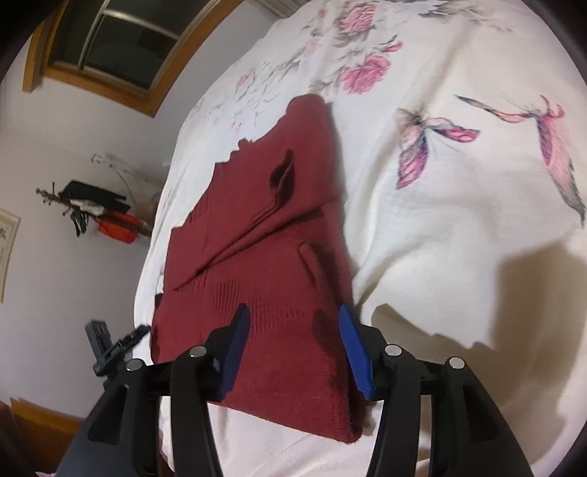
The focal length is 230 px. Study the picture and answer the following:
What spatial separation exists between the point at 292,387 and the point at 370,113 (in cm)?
26.2

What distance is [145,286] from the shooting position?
27.33 inches

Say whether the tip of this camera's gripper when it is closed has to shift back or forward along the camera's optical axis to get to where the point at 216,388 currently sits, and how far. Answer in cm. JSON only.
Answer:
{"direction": "back", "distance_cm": 6.5}

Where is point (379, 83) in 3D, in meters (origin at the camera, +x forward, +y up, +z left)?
(0.195, 0.194, -0.100)

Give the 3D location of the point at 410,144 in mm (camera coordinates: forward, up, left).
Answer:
(150, 86, -94)

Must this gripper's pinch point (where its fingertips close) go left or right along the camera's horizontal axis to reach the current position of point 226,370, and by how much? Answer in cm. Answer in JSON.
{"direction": "left", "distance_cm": 2.7}

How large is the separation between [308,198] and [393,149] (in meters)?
0.09

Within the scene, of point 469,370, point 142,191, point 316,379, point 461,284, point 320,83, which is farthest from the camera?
point 142,191

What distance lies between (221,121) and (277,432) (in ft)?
2.72

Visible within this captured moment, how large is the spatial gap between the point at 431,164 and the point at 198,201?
50.5 centimetres

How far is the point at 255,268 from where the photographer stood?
0.25 meters

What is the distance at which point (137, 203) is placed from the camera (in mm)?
2077

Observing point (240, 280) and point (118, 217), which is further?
point (118, 217)

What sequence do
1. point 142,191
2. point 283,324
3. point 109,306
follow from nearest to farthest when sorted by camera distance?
point 283,324 → point 109,306 → point 142,191

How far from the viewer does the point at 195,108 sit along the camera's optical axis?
1.06 metres

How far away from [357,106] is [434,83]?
0.328 feet

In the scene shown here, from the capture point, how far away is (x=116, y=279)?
172.8cm

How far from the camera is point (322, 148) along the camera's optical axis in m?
0.22

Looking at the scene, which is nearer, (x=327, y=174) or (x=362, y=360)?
(x=362, y=360)

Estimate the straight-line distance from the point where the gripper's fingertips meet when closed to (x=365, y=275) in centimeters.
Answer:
5.4

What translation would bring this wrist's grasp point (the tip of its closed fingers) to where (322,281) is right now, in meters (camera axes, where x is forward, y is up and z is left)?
(0.026, 0.015, -0.019)

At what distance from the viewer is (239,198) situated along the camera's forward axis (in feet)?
1.10

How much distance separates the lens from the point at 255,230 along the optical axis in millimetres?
267

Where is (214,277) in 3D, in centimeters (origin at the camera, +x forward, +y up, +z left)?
(31.1, -3.9, 11.5)

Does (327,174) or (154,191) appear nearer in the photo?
(327,174)

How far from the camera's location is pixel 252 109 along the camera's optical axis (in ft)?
1.63

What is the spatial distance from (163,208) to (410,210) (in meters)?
0.98
